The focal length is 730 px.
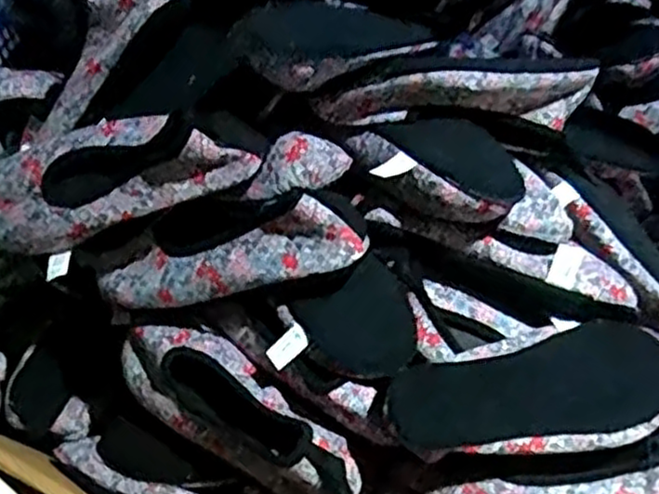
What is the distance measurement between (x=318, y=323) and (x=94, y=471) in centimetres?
24.0

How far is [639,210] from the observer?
2.884 ft

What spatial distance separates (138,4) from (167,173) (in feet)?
0.533

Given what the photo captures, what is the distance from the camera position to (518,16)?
0.904m

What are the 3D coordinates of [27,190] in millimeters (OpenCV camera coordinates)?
(-252, -47, 616)

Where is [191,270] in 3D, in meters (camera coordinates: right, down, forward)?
(-0.115, 0.020, 0.613)

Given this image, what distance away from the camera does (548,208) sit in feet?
2.021

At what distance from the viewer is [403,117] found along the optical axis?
0.638 meters

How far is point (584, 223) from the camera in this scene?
0.688 meters

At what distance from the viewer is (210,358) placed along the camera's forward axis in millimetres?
612

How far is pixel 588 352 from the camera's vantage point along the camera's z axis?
613 mm

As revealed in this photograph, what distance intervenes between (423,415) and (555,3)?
23.47 inches

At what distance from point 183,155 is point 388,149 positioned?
6.78 inches

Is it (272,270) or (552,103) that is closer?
(272,270)

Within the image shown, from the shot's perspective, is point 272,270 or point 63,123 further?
point 63,123

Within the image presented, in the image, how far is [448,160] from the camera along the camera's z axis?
0.603 meters

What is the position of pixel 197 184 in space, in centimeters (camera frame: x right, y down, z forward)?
(-10.5, -5.0, 58.7)

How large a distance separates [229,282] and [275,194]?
8.1 cm

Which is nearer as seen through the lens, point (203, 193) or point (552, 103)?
point (203, 193)

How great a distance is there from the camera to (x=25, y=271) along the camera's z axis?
0.751 meters

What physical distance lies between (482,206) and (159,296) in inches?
10.96
